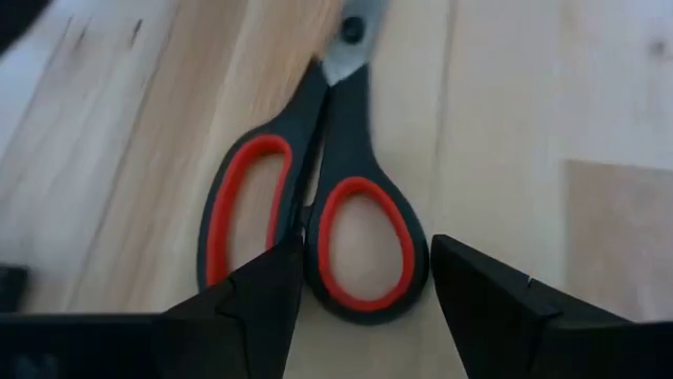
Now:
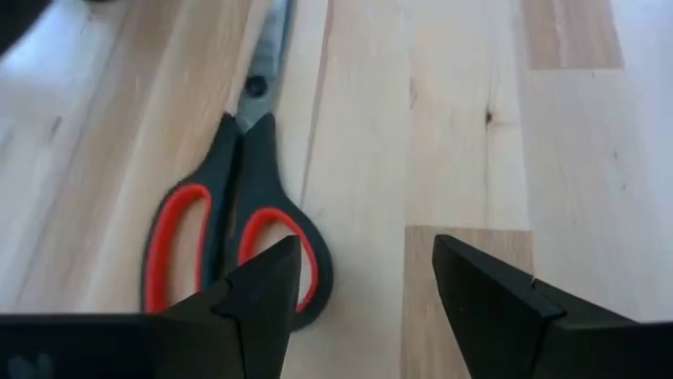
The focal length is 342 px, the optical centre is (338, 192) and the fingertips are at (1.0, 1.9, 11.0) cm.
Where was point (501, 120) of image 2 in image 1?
[668, 52]
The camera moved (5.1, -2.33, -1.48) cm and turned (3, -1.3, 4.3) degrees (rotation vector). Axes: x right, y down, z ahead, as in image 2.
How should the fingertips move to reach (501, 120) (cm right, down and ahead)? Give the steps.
Same point in image 1: (668, 52)
Lens distortion: small
Without the rotation = (668, 52) rotated by (-3, 1.3, -4.3) degrees = (665, 45)
Parallax in x = 665 - 501 = 164 px
Pixels from centre = 665 - 338 = 327 px
Depth = (focal length × move right - pixels from centre × move ahead) / parallax = (342 × 5.1 - 327 × (-1.48)) / 164 = (1744.2 - (-483.96)) / 164 = 2228.16 / 164 = 13.6 cm
Right of the camera = (x - centre x) × depth / focal length = (501 - 338) × 13.6 / 342 = 6.5 cm
Down from the camera = (y - centre y) × depth / focal length = (120 - 192) × 13.6 / 342 = -2.9 cm
Offset = (right, down, depth) - fingertips = (6.5, -2.9, 13.6) - (1.0, 1.9, 11.0) = (5.5, -4.8, 2.6) cm
Would the fingertips close on that exact spot? no
